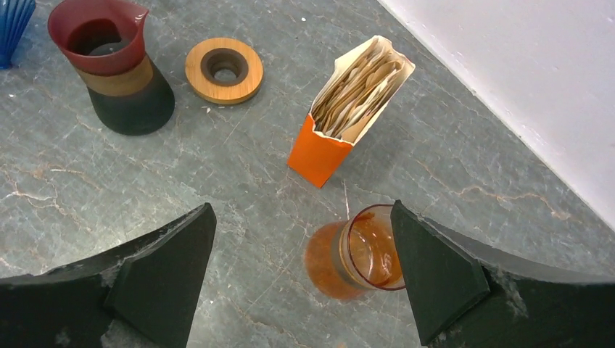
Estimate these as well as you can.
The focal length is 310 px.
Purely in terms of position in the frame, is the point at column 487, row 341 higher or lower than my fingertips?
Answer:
Lower.
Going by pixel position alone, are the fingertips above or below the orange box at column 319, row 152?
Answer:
Below.
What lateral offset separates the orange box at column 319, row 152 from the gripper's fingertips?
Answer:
Right by 15 millimetres.
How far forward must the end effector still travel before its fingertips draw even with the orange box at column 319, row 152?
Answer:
~139 millimetres.
